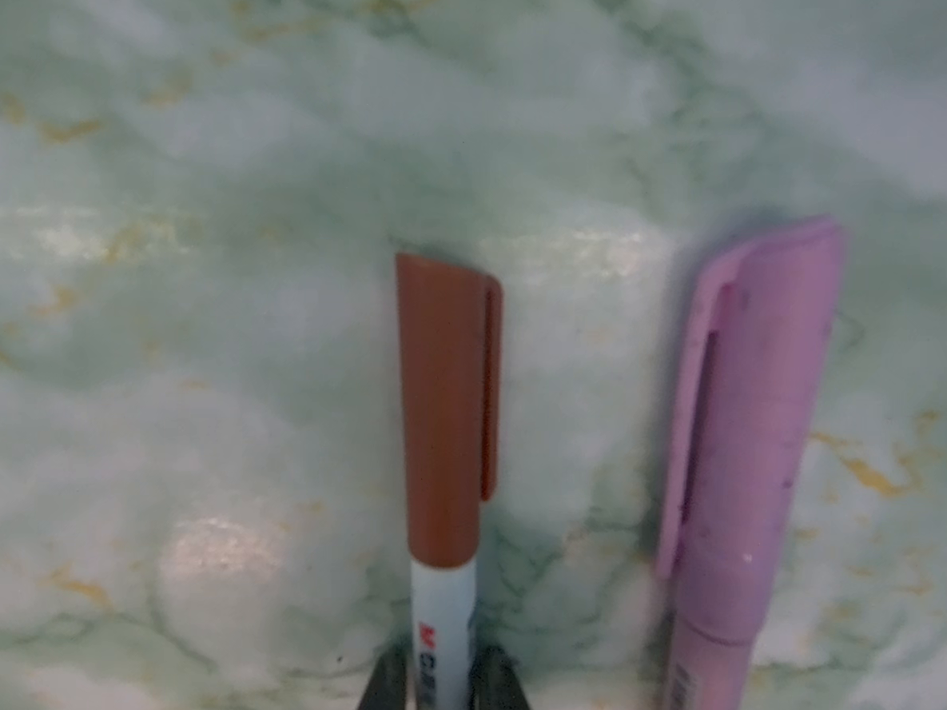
To push the capped pink pen near (734, 488) away from the brown cap near (446, 404), should I put my hand on the right or left side of the capped pink pen near (734, 488), as seen from the camera?
left
With x counting up from the image's left edge, would assigning the brown cap near (446, 404)'s x to the capped pink pen near (734, 488) by mistake give an x that is too large or too small?
too small
